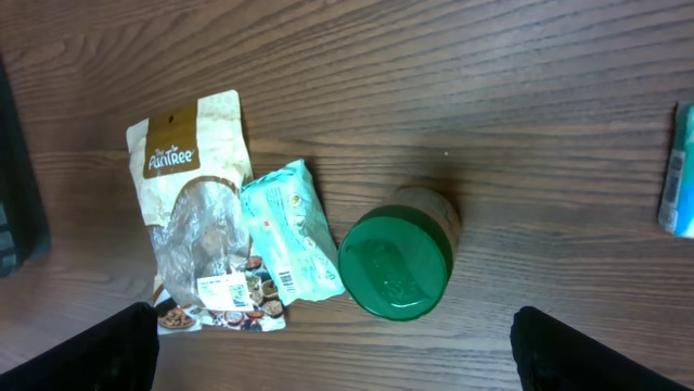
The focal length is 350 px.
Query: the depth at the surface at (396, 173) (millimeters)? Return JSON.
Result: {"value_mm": 275}
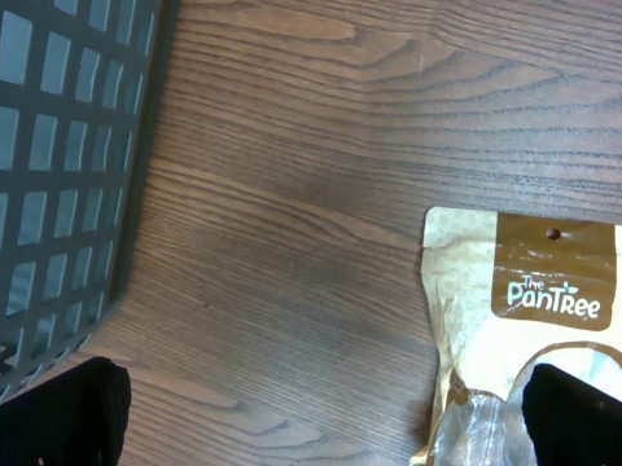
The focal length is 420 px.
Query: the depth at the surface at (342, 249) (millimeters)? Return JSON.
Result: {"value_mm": 294}
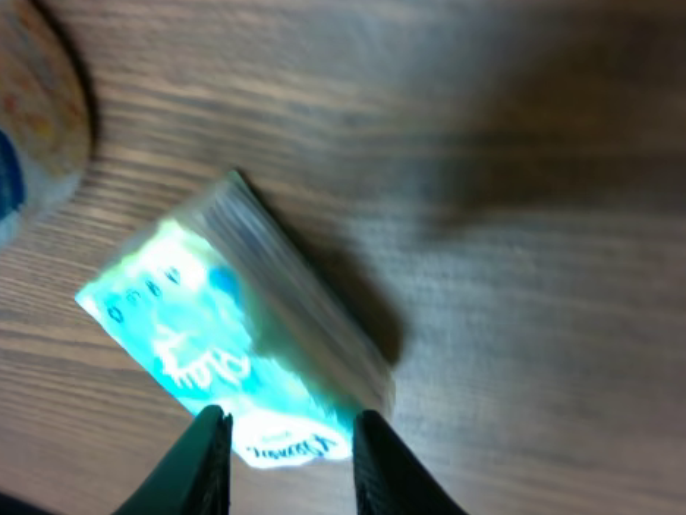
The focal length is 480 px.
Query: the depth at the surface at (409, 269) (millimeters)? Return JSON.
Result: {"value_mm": 114}
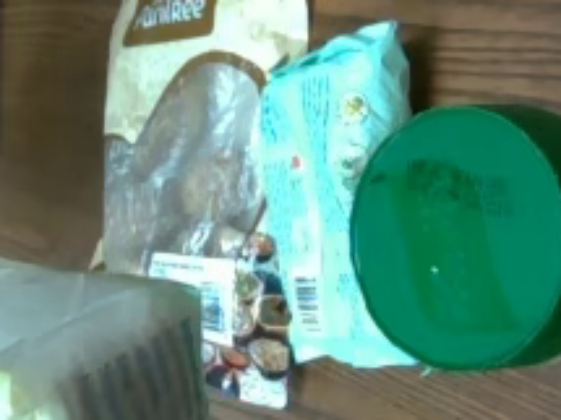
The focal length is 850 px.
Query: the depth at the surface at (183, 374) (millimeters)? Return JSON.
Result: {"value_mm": 95}
